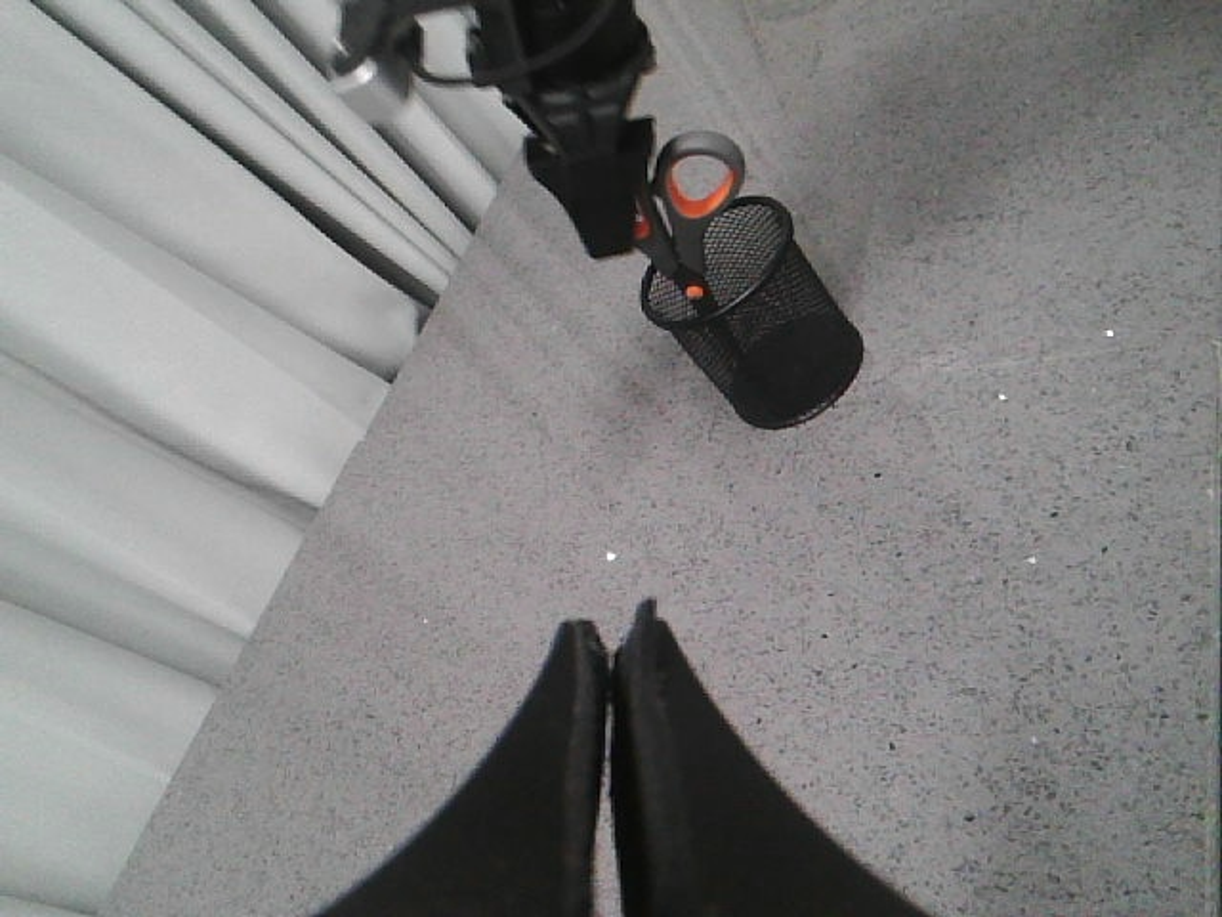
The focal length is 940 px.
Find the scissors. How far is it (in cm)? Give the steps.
Pixel: (676, 253)
Edges: (669, 275), (704, 131)
Apparent size = sqrt((704 - 669)^2 + (275 - 131)^2) = 148 px
Physical size: about 7.5 cm
Distance = focal length * physical size / apparent size = 940 * 7.5 / 148 = 47.6 cm
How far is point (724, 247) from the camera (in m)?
0.505
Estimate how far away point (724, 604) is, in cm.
47.1
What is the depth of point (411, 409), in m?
0.777
